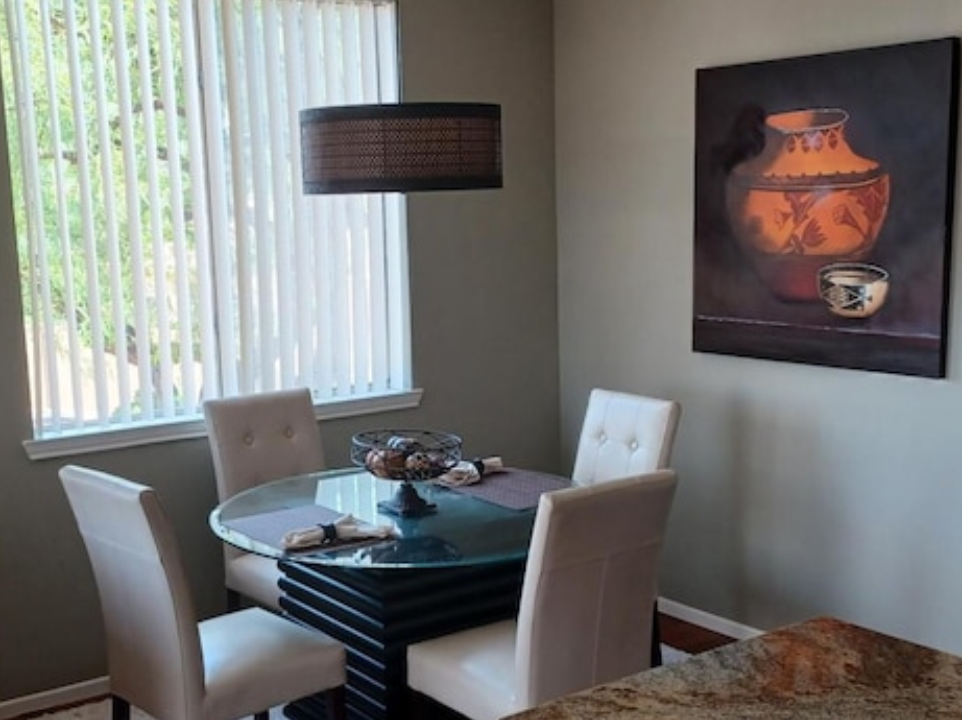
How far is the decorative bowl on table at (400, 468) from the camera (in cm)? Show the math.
Edge pixels: (351, 455), (461, 455)
Real size: about 31.9 cm
Size in pixels = 461 - 351 = 110 px
Focal length: about 1260 px
Depth = focal length * real size / size in pixels = 1260 * 31.9 / 110 = 365.4 cm
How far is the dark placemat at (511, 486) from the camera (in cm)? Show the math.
Edge pixels: (451, 489), (570, 482)
Real size: about 36.4 cm
Size in pixels = sqrt((570 - 451)^2 + (489 - 482)^2) = 119 px
Depth = focal length * real size / size in pixels = 1260 * 36.4 / 119 = 385.4 cm
